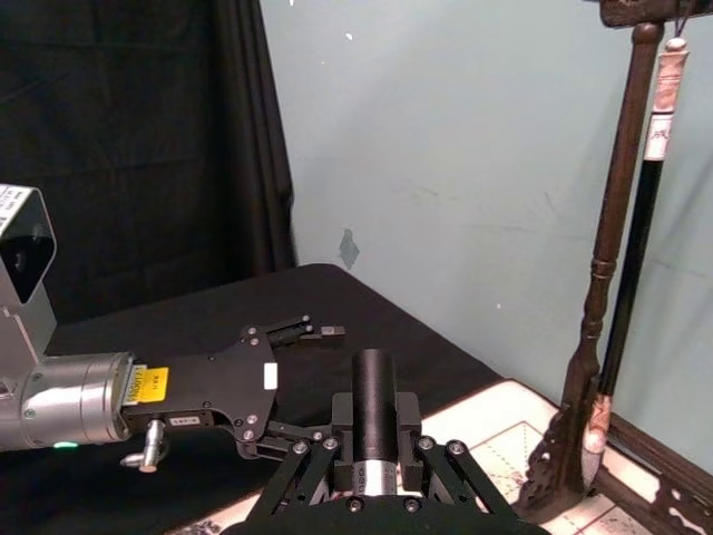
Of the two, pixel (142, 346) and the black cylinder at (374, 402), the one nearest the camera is the black cylinder at (374, 402).
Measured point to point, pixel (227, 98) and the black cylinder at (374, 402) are 85 cm apart.
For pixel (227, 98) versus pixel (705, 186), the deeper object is pixel (227, 98).
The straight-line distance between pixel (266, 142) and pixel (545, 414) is 71 cm.
